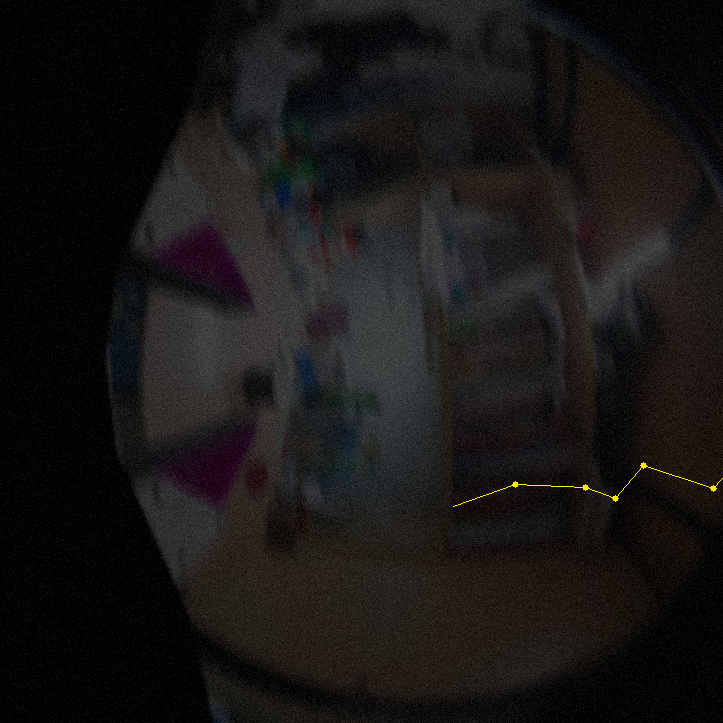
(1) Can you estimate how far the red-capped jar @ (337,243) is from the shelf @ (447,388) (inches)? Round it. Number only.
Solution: 24
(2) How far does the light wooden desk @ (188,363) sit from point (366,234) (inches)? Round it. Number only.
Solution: 28
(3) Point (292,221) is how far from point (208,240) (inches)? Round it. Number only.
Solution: 26
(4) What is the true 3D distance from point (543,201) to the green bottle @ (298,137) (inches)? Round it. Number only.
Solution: 31
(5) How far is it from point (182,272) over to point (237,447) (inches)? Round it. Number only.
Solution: 3
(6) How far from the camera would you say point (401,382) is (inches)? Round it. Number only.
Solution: 41
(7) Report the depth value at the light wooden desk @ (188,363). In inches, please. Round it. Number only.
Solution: 19
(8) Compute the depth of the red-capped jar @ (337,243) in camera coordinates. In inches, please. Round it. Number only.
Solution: 36
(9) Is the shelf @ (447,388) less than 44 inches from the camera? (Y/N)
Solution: Y
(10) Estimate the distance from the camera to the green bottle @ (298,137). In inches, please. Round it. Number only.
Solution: 26
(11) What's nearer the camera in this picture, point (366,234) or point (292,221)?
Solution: point (292,221)
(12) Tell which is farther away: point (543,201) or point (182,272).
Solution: point (543,201)
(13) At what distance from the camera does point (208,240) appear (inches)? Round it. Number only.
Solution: 4
